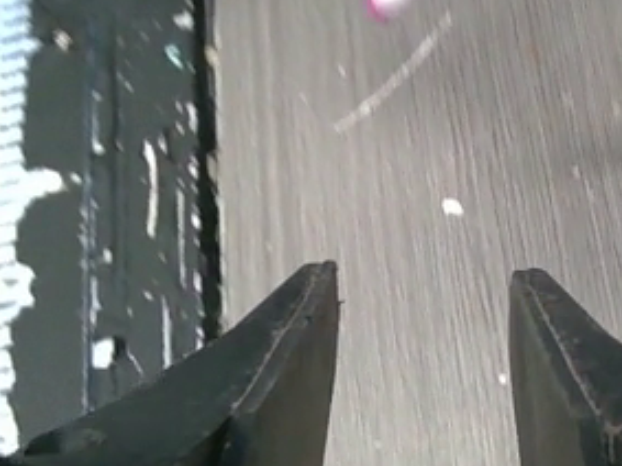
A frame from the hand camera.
Between the spot at (x=302, y=297) and the spot at (x=412, y=445), the one more in the foreground is the spot at (x=302, y=297).
The spot at (x=319, y=130) is at a depth of 424 millimetres.
The estimated depth of the spot at (x=493, y=269) from the camera is 374 millimetres.
Of the two, the spot at (x=143, y=436) and the spot at (x=117, y=183), the one nearest the camera is the spot at (x=143, y=436).
